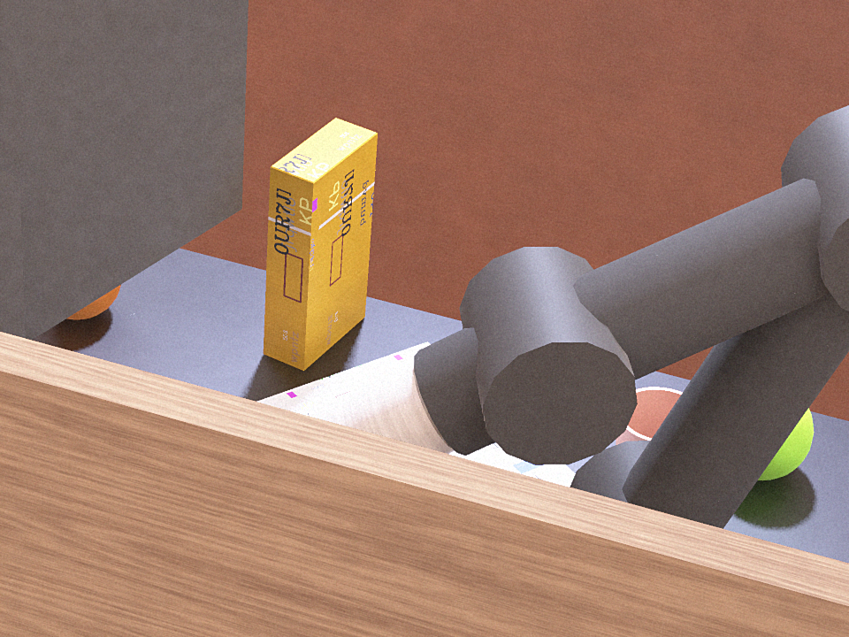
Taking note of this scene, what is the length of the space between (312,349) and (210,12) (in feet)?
0.995

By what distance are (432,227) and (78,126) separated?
2.502 ft

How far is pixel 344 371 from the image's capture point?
5.806 ft

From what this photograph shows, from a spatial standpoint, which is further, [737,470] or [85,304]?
[85,304]

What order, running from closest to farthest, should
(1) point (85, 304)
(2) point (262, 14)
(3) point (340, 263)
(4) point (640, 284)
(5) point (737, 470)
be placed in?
(4) point (640, 284) < (5) point (737, 470) < (1) point (85, 304) < (3) point (340, 263) < (2) point (262, 14)

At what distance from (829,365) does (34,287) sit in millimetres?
543

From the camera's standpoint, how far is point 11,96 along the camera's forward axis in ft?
4.835

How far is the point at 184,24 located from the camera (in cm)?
159.6

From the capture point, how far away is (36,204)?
1539mm

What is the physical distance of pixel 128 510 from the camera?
79.0cm

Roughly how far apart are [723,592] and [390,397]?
0.648m

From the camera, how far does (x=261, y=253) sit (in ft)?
7.723

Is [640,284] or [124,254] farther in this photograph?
[124,254]

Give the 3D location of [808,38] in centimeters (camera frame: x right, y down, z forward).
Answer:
(33.6, -24.5, 202.6)

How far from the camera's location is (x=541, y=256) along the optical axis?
1363 mm

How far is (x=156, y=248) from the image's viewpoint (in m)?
1.676

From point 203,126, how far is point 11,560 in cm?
87.1

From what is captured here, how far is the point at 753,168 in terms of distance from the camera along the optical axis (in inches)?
83.16

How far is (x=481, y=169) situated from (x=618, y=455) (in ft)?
2.485

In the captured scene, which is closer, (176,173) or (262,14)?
(176,173)

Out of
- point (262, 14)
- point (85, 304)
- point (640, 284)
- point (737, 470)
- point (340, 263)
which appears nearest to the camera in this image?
point (640, 284)

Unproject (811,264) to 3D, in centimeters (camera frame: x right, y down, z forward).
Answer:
(22.2, -3.1, 132.8)

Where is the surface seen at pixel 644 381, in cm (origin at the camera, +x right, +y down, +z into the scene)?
(17.2, 5.0, 181.6)
